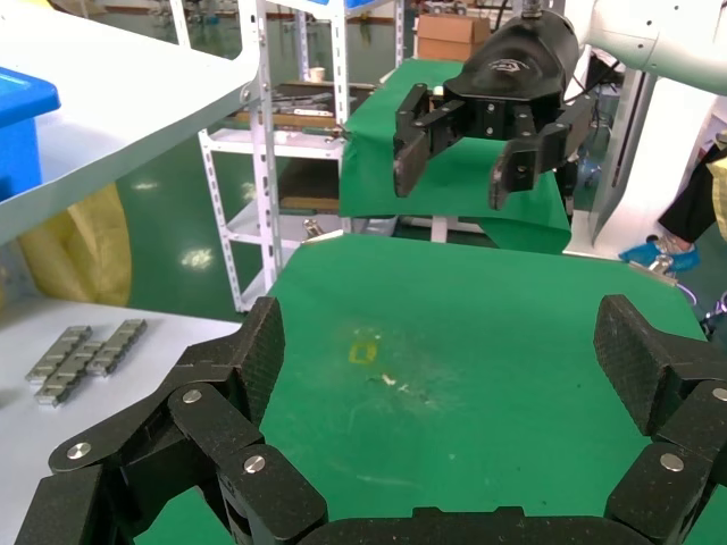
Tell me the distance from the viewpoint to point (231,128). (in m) roughly 1.60 m
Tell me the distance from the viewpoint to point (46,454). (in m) roughly 0.59 m
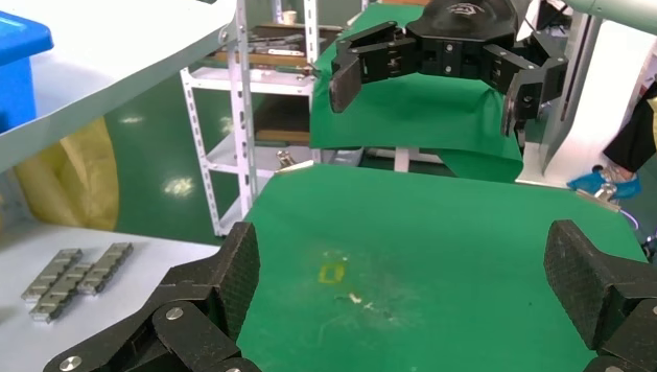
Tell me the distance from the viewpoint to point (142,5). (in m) roughly 0.58 m
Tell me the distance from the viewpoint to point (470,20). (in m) roughly 0.32 m
